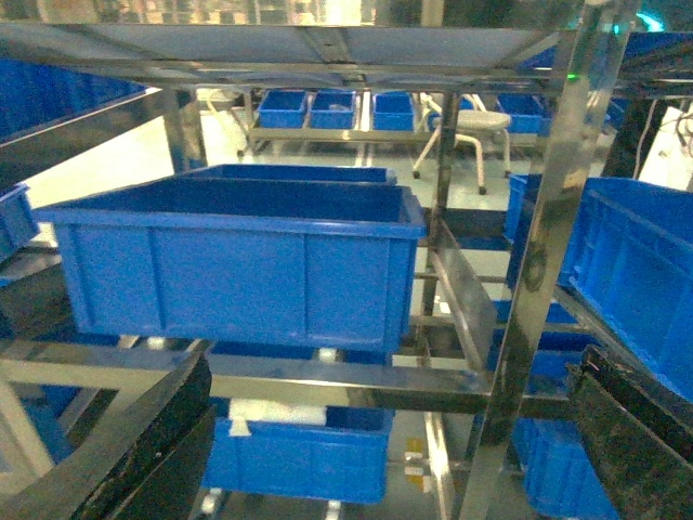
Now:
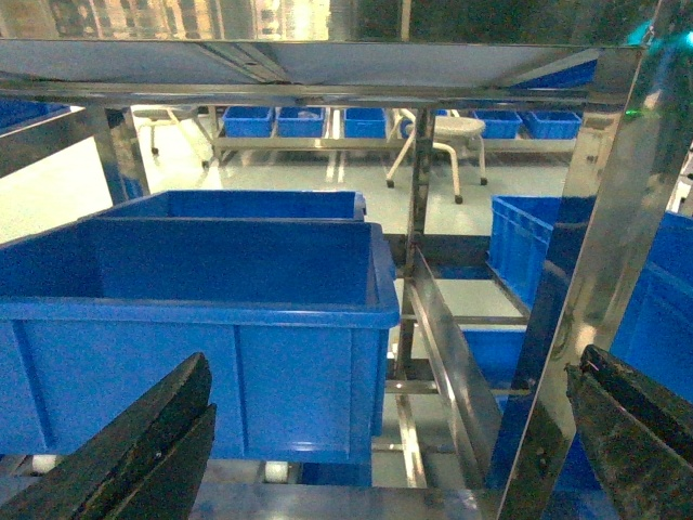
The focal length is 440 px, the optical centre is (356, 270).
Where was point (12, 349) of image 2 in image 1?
[144, 249]
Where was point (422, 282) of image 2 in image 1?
[444, 248]
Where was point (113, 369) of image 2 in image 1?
[213, 268]
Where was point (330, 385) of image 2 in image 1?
[371, 283]
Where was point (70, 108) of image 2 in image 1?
[148, 90]
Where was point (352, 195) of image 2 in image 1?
[384, 170]
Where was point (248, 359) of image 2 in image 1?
[312, 261]
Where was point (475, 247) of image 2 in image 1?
[493, 221]
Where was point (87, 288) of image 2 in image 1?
hidden
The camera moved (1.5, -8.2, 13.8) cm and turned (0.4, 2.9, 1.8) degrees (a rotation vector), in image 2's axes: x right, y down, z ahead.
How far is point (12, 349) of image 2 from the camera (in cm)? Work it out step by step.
In image 1: (144, 249)
Lens distortion: small
Corrected for the turn = (144, 249) rotated by (-0.4, -2.9, -1.8) degrees = (115, 259)
Parallax in x = 115 - 12 = 103 px
Pixels from centre = 115 - 356 = -241 px
Depth = (focal length * move right - pixels from centre * move ahead) / parallax = (440 * 1.5 - (-241) * 13.8) / 103 = (660 - (-3325.8)) / 103 = 3985.8 / 103 = 38.7 cm
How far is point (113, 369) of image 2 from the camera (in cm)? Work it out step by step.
In image 1: (213, 268)
Lens distortion: small
Corrected for the turn = (213, 268) rotated by (-0.4, -2.9, -1.8) degrees = (188, 276)
Parallax in y = 276 - 369 = -93 px
Pixels from centre = 276 - 270 = 6 px
Depth = (focal length * move down - pixels from centre * move ahead) / parallax = (440 * (-8.2) - 6 * 13.8) / (-93) = (-3608 - 82.8) / (-93) = -3690.8 / (-93) = 39.7 cm
